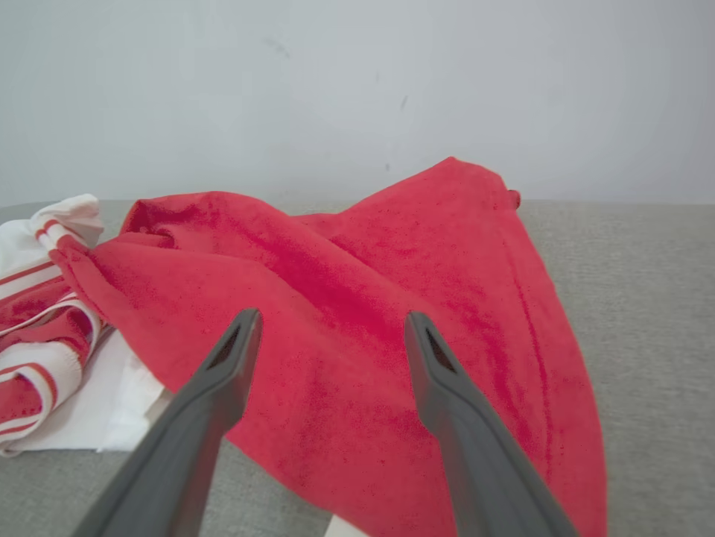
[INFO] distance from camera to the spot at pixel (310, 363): 16.5 cm
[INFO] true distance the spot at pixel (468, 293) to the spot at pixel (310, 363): 8.8 cm
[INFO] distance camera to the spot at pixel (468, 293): 19.0 cm
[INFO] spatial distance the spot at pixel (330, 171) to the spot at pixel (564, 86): 31.4 cm
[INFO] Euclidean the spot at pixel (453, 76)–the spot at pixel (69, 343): 46.6 cm
